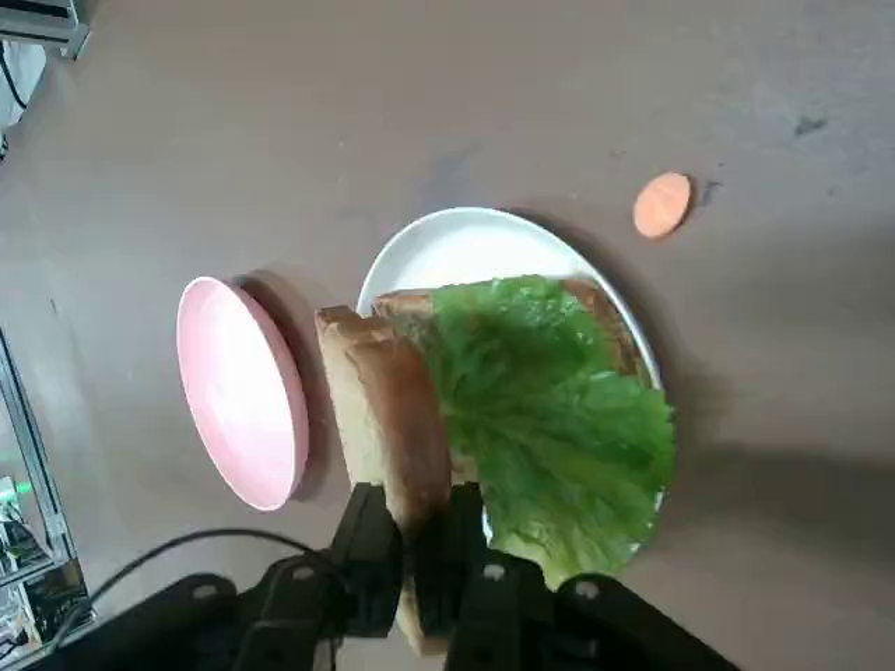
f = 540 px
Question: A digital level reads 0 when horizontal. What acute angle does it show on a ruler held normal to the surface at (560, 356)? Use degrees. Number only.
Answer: 68

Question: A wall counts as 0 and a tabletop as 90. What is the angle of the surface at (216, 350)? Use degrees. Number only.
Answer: 75

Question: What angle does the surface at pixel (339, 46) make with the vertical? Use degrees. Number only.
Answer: 90

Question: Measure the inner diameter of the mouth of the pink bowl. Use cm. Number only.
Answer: 19.0

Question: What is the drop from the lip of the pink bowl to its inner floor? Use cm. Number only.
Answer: 2.2

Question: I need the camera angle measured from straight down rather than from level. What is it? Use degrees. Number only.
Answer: 46

